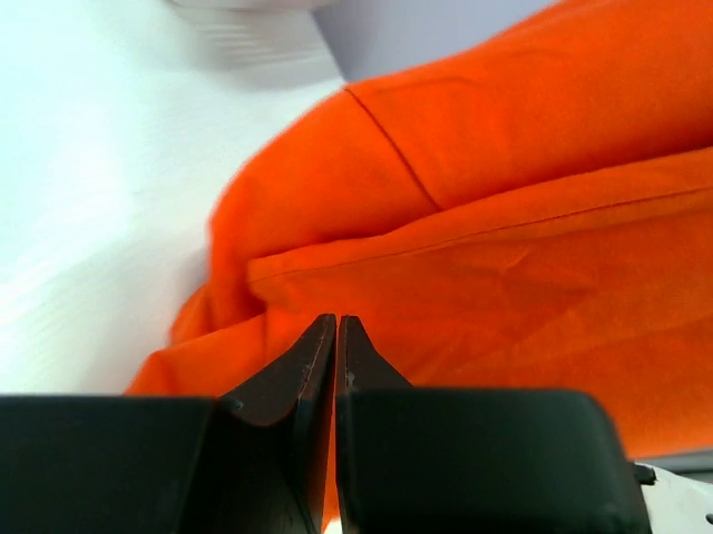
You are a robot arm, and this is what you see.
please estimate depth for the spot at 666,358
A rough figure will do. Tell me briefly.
Along the camera's viewing axis, the spot at 666,358 is 12cm out.

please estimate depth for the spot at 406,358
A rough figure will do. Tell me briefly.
Along the camera's viewing axis, the spot at 406,358 is 14cm out.

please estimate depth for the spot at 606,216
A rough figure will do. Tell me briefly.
Along the camera's viewing axis, the spot at 606,216 is 11cm out.

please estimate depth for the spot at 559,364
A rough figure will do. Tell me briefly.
Along the camera's viewing axis, the spot at 559,364 is 13cm out.

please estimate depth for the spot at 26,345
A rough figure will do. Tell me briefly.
Along the camera's viewing axis, the spot at 26,345 is 16cm out.

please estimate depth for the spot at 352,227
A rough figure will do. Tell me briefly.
Along the camera's viewing axis, the spot at 352,227 is 15cm out.

